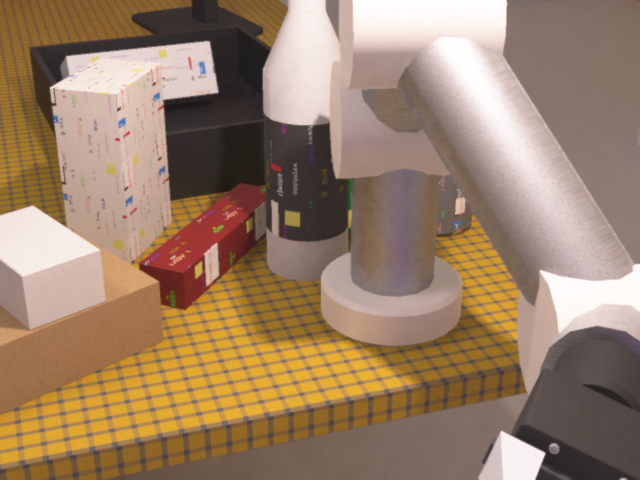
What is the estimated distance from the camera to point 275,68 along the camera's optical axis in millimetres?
826

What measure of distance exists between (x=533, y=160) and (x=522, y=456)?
22.8cm

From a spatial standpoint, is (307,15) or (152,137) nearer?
(307,15)

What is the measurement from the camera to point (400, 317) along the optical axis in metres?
0.78

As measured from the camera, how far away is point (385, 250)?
78.5 centimetres

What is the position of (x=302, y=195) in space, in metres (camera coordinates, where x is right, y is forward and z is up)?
(-0.015, 0.861, 0.039)

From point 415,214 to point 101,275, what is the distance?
246 mm

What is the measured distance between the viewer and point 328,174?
857 millimetres

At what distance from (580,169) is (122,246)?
2.21 meters

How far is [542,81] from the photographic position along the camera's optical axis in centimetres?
367.0

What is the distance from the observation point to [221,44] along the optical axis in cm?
142.2

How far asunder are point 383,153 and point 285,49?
147mm

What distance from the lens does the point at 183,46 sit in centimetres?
127.3

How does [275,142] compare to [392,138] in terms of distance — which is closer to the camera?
[392,138]

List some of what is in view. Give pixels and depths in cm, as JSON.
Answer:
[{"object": "monitor", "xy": [193, 19], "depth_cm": 172.7}]

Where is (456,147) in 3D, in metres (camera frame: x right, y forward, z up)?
(0.088, 0.635, 0.060)

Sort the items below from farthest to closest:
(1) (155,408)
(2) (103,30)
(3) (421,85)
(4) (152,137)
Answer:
(2) (103,30)
(4) (152,137)
(1) (155,408)
(3) (421,85)

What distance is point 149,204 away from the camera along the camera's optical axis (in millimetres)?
948
